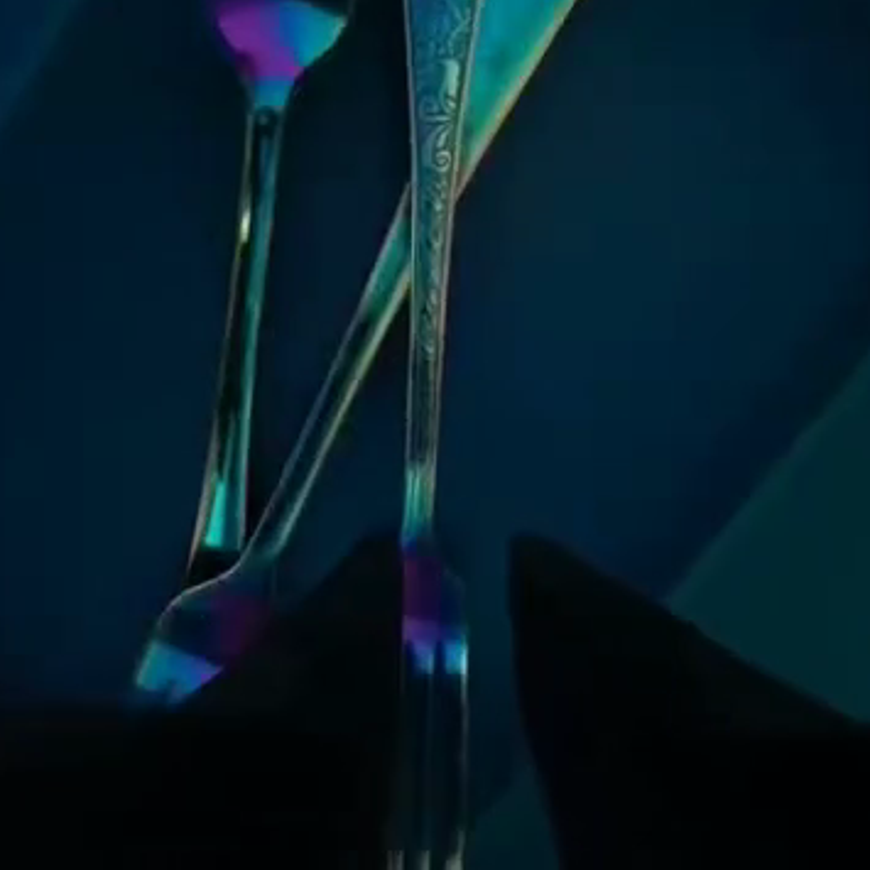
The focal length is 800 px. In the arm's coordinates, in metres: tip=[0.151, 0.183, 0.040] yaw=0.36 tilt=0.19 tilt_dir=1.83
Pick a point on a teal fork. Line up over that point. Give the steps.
Teal fork: at (427, 283)
Spot straight below the gripper: (447, 484)
Error right in the image ≈ -0.005 m
Error up in the image ≈ 0.040 m
Image right, in the arm's axes = (cos(yaw), sin(yaw)) = (cos(0.36), sin(0.36)) = (0.936, 0.352)
Image up, in the arm's axes = (-sin(yaw), cos(yaw)) = (-0.352, 0.936)
Move = error right × image right + error up × image up = -0.005 × (0.936, 0.352) + 0.040 × (-0.352, 0.936) = (-0.019, 0.036) m
New position = tip + move = (0.151, 0.183) + (-0.019, 0.036) = (0.132, 0.219) m
Distance to move = √((-0.019)² + 0.036²) = 0.041 m
Lined up before the move (within 0.02 m)? 0.041 ≥ 0.02, so no
